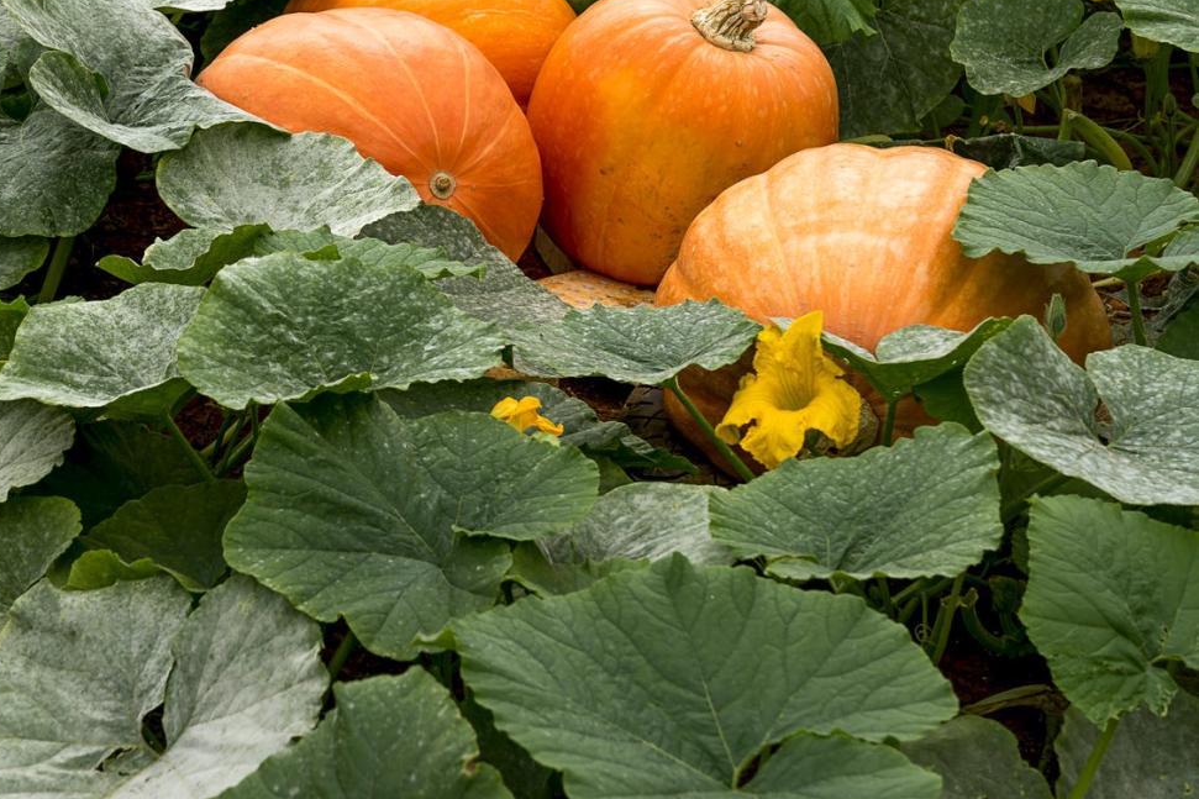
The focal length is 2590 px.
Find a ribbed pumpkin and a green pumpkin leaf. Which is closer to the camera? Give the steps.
Ribbed pumpkin: pixel (858, 257), depth ≈ 198.2 cm
Green pumpkin leaf: pixel (398, 514), depth ≈ 159.4 cm
Depths: 159.4 < 198.2
Closer to the camera: green pumpkin leaf
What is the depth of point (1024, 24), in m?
2.25
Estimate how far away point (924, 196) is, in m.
2.00
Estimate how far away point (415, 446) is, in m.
1.63
